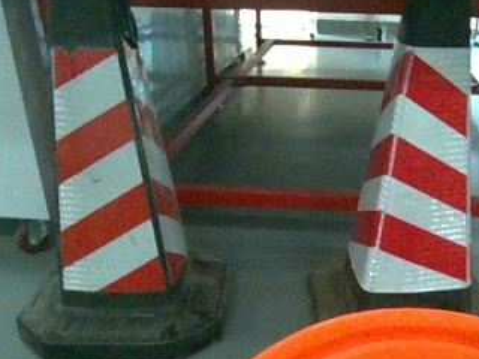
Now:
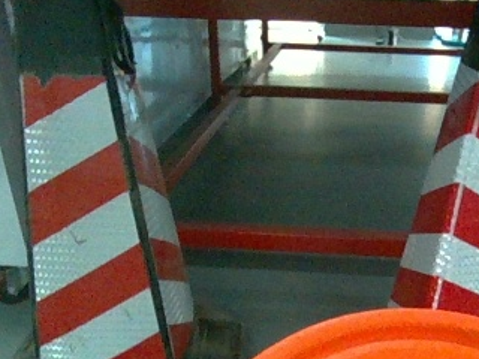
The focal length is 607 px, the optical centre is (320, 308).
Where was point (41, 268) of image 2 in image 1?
[65, 203]
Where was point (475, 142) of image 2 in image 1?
[405, 101]
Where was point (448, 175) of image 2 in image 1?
[387, 129]
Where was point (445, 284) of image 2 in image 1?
[387, 217]
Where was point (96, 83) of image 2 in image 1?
[109, 54]
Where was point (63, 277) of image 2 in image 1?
[82, 210]
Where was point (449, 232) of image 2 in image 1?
[388, 174]
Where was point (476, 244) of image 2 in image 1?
[410, 183]
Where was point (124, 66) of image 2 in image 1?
[131, 43]
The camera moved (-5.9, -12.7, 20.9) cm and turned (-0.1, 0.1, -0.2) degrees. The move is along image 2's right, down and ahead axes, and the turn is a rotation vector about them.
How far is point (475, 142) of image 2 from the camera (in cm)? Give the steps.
Match in image 1: (405, 101)
Lens distortion: small
Without the rotation = (405, 101) rotated by (0.1, -0.1, 0.2) degrees = (405, 100)
Shift in x = 405 - 475 = -70 px
Pixels from centre = 405 - 320 = 85 px
Depth = (focal length × move right - pixels from centre × move ahead) / shift = (607 × (-5.9) - 85 × 20.9) / (-70) = (-3581.3 - 1776.5) / (-70) = -5357.8 / (-70) = 76.5 cm
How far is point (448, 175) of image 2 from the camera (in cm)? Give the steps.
Match in image 1: (387, 129)
Lens distortion: small
Without the rotation = (387, 129) rotated by (0.1, -0.1, 0.2) degrees = (387, 128)
Shift in x = 387 - 448 = -61 px
Pixels from centre = 387 - 320 = 67 px
Depth = (focal length × move right - pixels from centre × move ahead) / shift = (607 × (-5.9) - 67 × 20.9) / (-61) = (-3581.3 - 1400.3) / (-61) = -4981.6 / (-61) = 81.7 cm
